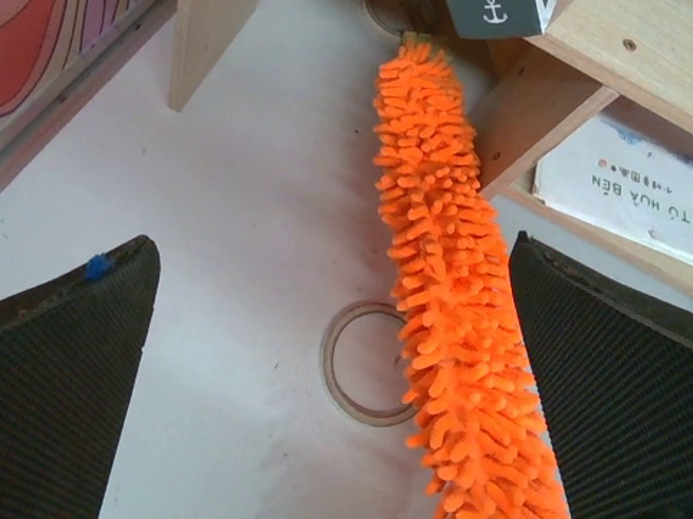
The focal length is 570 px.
The Euclidean distance from the gripper fingertips to the long orange fluffy microfibre duster is 22.0 centimetres.
From the fingertips, the distance to the bookshelf at (653, 30) comes to 27.5 centimetres.
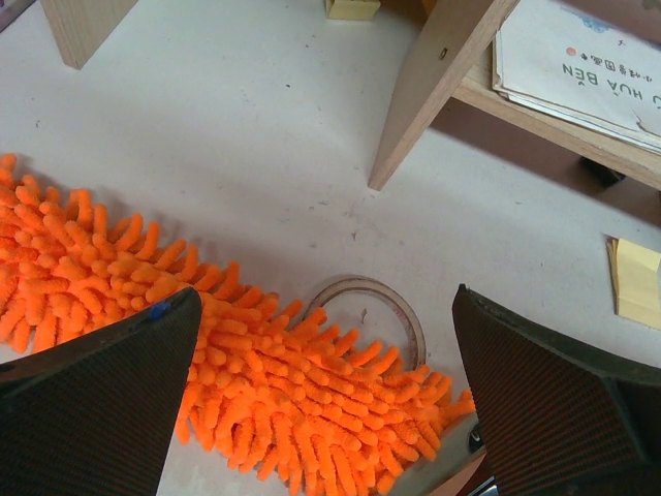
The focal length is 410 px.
The Euclidean distance from the gripper fingertips to the shelf leg at (460, 30) is 18.1 centimetres.
